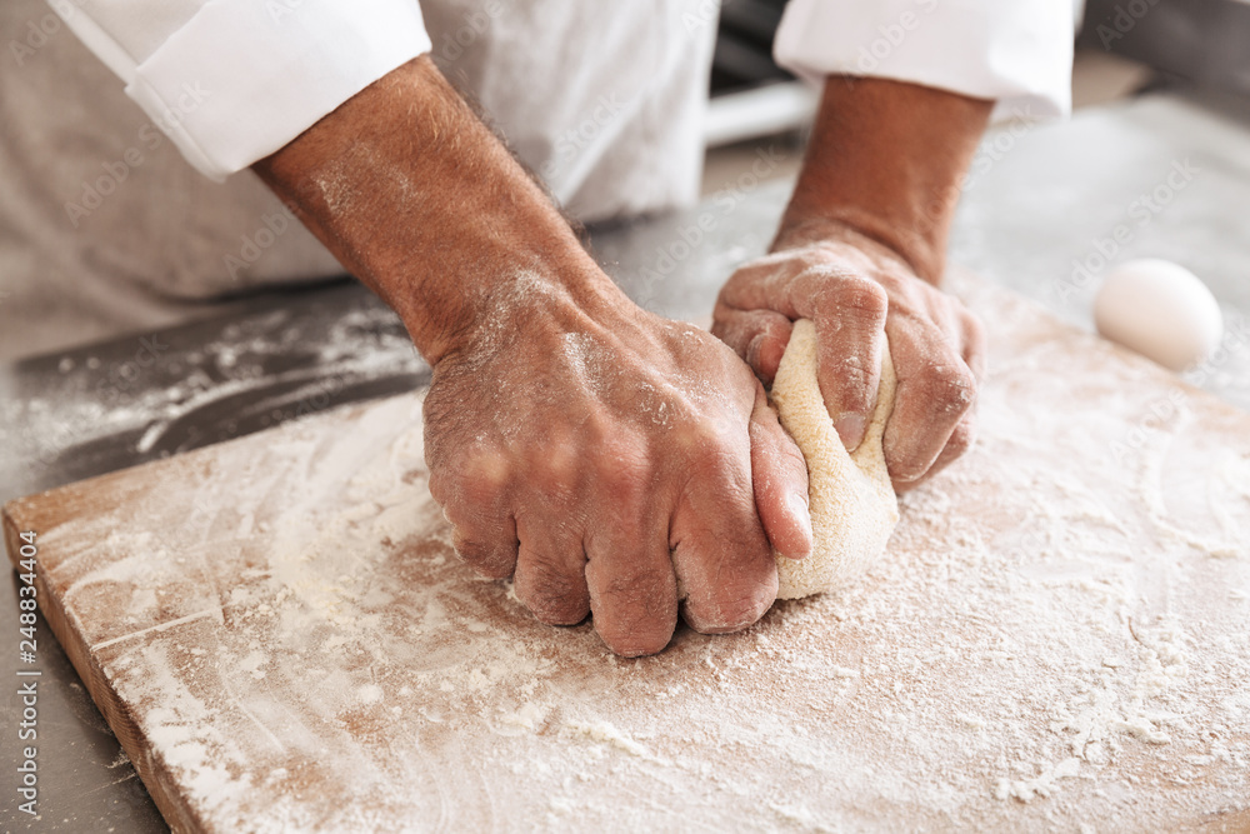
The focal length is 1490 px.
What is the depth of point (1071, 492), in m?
0.560
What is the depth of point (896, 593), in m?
0.511
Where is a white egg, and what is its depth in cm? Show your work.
Location: (1159, 313)
Endpoints: (1101, 286), (1219, 340)
Apparent span = sqrt((1219 - 1101)^2 + (340 - 286)^2) = 130 px
Actual span ≈ 5.7 cm
Depth = focal length * actual span / apparent span = 1490 * 5.7 / 130 = 65.3 cm
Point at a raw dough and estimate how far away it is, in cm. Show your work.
Location: (834, 474)
Endpoints: (809, 321), (844, 584)
Apparent span = sqrt((844 - 809)^2 + (584 - 321)^2) = 265 px
Actual span ≈ 9.0 cm
Depth = focal length * actual span / apparent span = 1490 * 9.0 / 265 = 50.6 cm
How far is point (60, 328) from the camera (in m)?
0.756
